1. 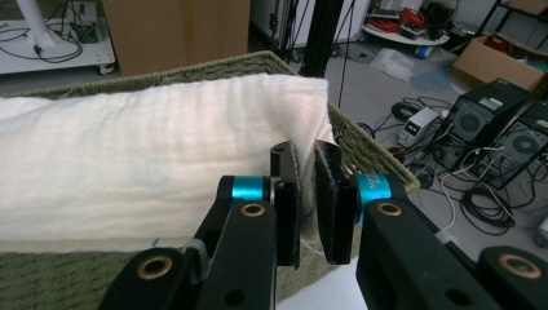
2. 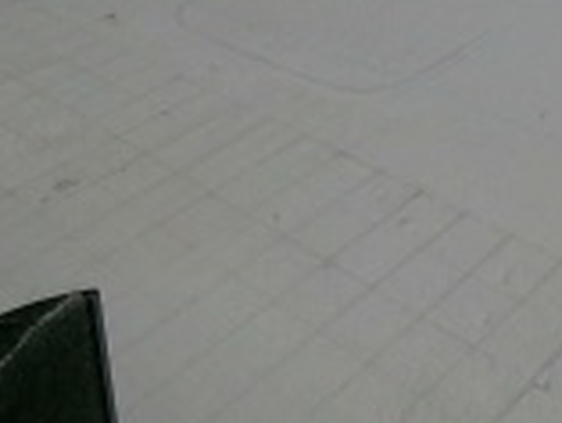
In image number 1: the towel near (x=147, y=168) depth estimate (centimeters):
12.2
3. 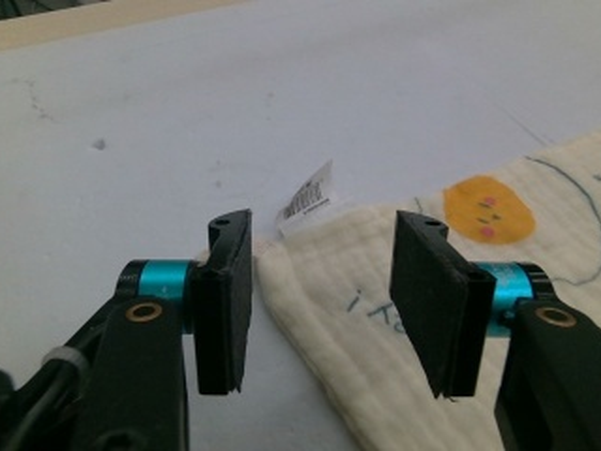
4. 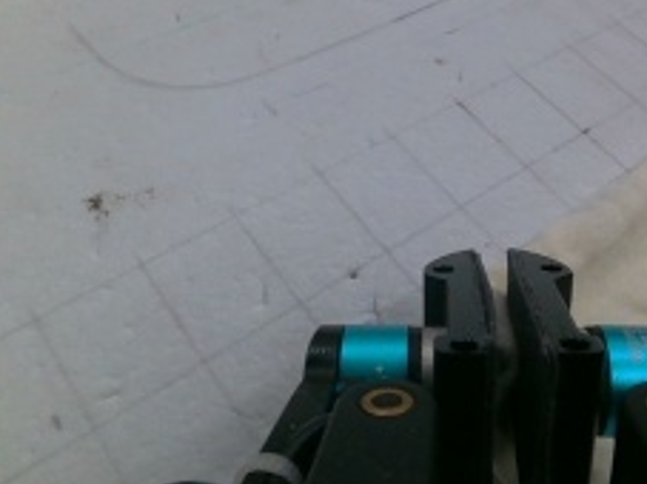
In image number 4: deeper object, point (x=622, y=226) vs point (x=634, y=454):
point (x=622, y=226)
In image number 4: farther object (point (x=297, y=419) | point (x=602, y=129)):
point (x=602, y=129)
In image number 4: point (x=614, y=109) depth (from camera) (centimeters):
14.6
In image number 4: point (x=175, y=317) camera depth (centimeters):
11.8
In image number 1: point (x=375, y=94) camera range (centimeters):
191.3
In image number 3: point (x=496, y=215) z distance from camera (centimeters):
17.0
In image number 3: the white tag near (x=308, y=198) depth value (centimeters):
16.9
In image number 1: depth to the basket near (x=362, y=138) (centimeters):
27.6
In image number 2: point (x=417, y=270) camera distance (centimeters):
24.4
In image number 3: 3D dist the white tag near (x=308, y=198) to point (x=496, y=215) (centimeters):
7.8
